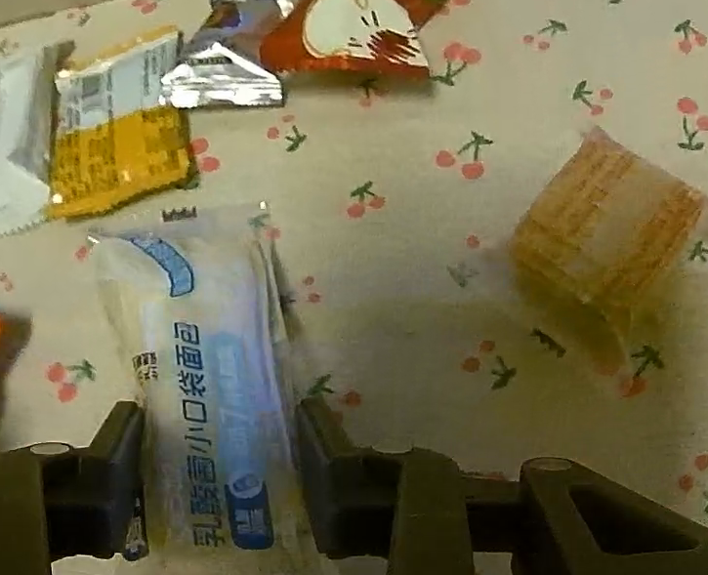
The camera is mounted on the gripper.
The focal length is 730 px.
I'd like the distance from the camera to the spot at pixel (491, 465). In centimeters, please.
Answer:
Approximately 16.5 centimeters.
How far would I have to move to get from the spot at pixel (17, 467) to the spot at pixel (440, 47) in a straight line? In centimeters, please.
Answer:
About 18.4 centimeters.
In terms of distance to the camera, which is greater: the spot at pixel (435, 359) or the spot at pixel (440, 47)?
Answer:
My answer is the spot at pixel (440, 47).
